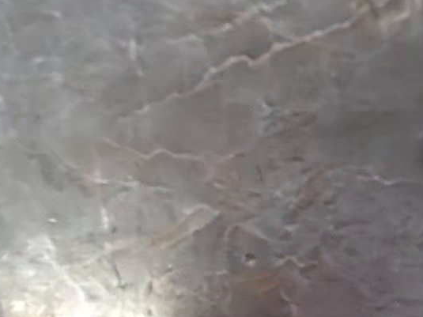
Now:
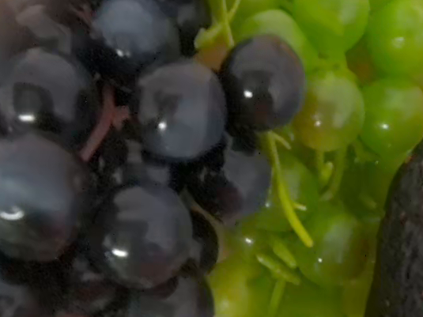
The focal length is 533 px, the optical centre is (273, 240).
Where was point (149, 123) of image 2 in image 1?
out of view
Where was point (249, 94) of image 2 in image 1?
out of view
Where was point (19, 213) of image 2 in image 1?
out of view
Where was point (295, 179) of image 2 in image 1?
out of view
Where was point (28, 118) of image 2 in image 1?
out of view
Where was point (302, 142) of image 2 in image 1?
out of view
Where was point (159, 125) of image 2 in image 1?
out of view
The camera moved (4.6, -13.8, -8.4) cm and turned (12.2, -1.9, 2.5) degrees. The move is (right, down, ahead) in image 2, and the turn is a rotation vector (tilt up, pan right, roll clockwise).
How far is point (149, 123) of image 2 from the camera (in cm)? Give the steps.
Match in image 1: out of view, so can't triangulate
Depth: about 9.4 cm
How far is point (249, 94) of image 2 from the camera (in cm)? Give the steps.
Match in image 1: out of view, so can't triangulate
Depth: about 10.3 cm
